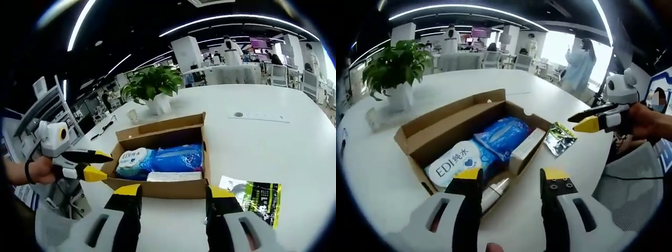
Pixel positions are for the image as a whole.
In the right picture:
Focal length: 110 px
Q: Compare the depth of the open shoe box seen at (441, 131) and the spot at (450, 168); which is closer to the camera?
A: The spot at (450, 168) is the nearer one.
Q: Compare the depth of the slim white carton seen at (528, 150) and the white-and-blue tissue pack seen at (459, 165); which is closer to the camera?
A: The white-and-blue tissue pack is the nearer one.
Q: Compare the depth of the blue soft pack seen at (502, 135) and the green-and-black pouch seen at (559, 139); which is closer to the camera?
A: The blue soft pack is the nearer one.
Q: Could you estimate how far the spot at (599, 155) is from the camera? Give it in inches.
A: I'd estimate 12.6 inches.
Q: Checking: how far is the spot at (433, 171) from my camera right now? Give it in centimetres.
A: That's 14.5 centimetres.
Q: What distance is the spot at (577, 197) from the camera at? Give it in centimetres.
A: Somewhere near 5.0 centimetres.
